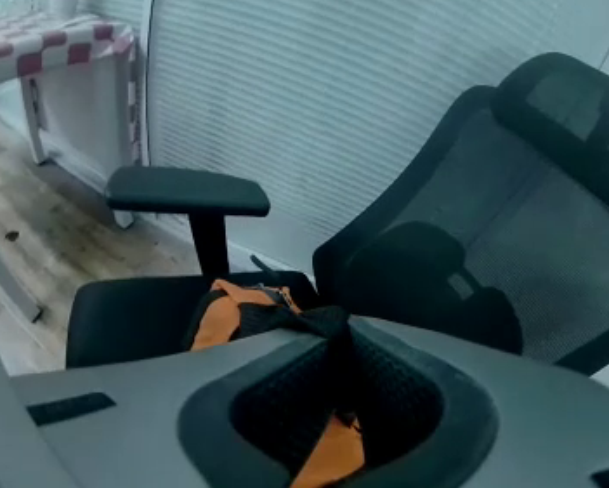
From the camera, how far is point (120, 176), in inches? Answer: roughly 13.3 in
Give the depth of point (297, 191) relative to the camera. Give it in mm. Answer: roughly 750 mm
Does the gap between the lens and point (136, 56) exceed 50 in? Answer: no
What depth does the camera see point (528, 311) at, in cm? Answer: roughly 29.9 cm
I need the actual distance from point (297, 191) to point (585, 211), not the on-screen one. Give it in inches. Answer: roughly 26.2 in
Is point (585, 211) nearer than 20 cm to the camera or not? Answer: no
